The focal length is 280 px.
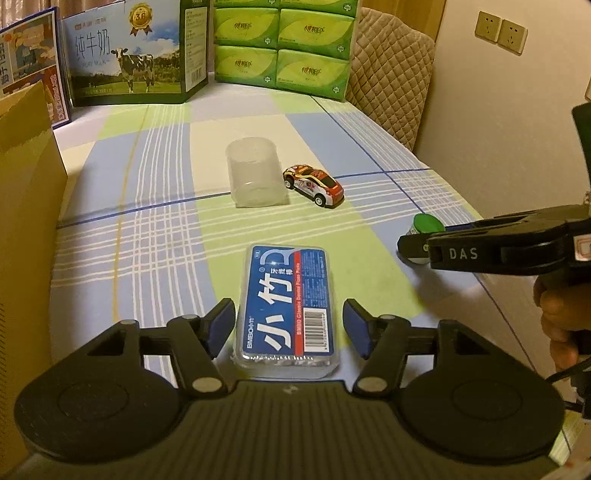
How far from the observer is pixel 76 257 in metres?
0.189

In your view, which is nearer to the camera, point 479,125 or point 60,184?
point 60,184

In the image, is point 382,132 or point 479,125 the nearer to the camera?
point 382,132

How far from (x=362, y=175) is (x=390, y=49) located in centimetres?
54.5

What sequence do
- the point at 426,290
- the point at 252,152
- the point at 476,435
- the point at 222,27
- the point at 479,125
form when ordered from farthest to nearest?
the point at 479,125
the point at 222,27
the point at 252,152
the point at 426,290
the point at 476,435

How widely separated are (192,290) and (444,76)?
3.093 feet

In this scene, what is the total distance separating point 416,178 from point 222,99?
337 mm

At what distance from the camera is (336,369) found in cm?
16.3

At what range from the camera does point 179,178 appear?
0.274 metres

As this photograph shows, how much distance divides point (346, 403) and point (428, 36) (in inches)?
36.29

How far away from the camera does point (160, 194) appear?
255 millimetres

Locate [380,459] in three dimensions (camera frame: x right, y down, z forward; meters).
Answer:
(0.016, 0.040, 0.039)

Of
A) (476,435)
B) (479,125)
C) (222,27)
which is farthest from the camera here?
(479,125)

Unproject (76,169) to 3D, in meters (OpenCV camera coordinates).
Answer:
(-0.273, -0.087, 0.267)

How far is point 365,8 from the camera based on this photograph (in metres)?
0.510

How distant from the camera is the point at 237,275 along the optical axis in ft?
0.670

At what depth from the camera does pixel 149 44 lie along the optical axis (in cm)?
32.3

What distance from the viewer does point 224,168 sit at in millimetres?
294

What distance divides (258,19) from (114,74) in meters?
0.275

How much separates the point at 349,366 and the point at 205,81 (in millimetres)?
545

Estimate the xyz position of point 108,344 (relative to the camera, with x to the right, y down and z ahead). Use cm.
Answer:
(-6.1, 3.5, 7.3)

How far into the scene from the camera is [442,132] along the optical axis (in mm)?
793

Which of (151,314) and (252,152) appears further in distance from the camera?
(252,152)
